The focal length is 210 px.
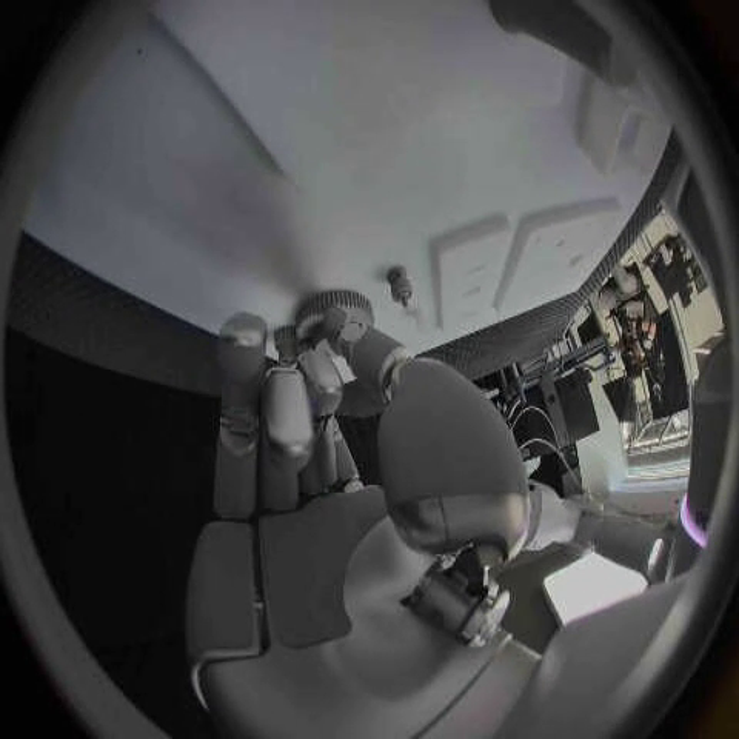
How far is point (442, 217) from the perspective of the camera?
9.6 centimetres

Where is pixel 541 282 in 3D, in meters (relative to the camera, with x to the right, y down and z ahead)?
(0.183, -0.072, 0.162)

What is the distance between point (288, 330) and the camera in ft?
0.50

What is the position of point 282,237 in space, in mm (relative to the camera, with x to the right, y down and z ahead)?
(-39, -51, 88)

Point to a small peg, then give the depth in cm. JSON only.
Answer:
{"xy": [401, 284], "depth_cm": 12.3}

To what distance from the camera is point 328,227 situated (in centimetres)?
9.0

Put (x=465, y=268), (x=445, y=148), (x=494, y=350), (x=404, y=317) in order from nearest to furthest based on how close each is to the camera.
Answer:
1. (x=445, y=148)
2. (x=465, y=268)
3. (x=404, y=317)
4. (x=494, y=350)

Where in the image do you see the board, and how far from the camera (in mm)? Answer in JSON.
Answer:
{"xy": [233, 171], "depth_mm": 54}

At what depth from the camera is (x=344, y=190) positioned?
7.6 centimetres

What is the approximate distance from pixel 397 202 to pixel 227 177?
0.07 meters

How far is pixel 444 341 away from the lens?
0.26 metres

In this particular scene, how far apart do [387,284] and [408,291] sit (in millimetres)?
20

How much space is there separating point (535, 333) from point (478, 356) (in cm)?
13.2

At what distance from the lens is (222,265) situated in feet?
0.29

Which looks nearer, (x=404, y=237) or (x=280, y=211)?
(x=280, y=211)

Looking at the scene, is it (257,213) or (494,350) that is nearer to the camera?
(257,213)

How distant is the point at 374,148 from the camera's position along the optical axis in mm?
61

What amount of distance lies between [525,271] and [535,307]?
124mm

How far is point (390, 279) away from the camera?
128 mm
